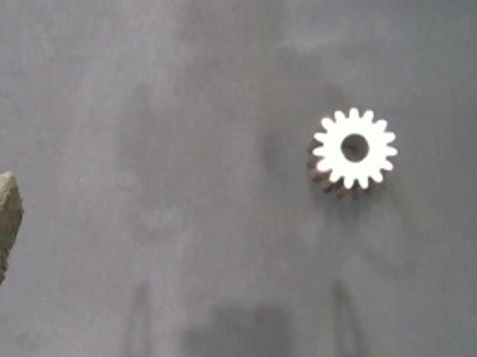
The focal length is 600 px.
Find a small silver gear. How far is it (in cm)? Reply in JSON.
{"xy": [350, 156], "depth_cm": 31.4}
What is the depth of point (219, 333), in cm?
31.8
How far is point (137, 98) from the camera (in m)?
0.33
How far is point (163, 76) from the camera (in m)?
0.34
